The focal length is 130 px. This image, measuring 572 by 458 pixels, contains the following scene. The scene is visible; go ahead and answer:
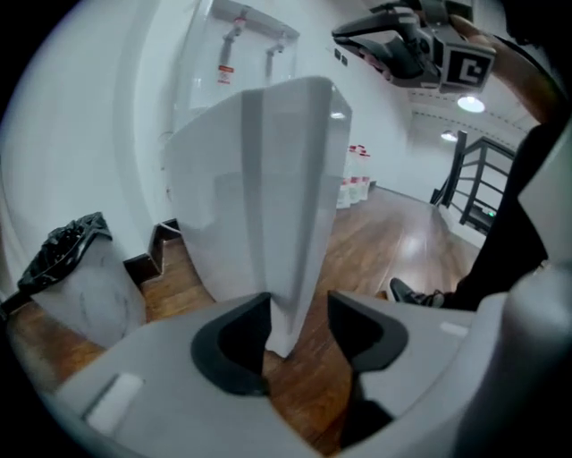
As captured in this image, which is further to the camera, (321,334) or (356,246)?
(356,246)

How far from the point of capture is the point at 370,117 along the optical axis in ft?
4.074

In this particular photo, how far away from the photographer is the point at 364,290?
1.233ft

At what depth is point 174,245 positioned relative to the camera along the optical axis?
20.29 inches

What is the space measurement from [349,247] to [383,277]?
0.201 metres

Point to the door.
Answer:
[267, 178]

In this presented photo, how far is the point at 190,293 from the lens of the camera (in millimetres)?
324

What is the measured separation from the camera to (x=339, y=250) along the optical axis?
0.562 metres

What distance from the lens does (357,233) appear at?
696 mm

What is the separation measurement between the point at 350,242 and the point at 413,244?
416 millimetres

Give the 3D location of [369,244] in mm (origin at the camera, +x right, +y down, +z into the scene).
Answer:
(394, 82, 603)

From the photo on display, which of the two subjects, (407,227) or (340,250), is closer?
(340,250)

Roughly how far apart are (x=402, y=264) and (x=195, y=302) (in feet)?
2.547

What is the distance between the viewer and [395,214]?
1.018 m

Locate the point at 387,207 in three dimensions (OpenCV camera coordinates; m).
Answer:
(0.969, -0.200, 1.155)

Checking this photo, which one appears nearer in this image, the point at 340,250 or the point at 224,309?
the point at 224,309

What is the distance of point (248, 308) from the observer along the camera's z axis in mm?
81

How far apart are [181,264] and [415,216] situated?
5.726 ft
